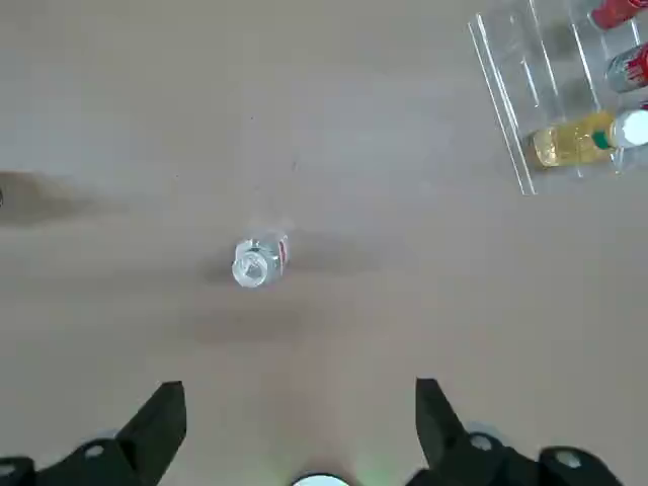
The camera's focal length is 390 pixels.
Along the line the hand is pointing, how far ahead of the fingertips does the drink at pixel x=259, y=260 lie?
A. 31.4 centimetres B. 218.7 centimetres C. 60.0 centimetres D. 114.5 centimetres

A

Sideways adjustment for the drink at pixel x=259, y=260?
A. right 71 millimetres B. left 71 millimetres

B

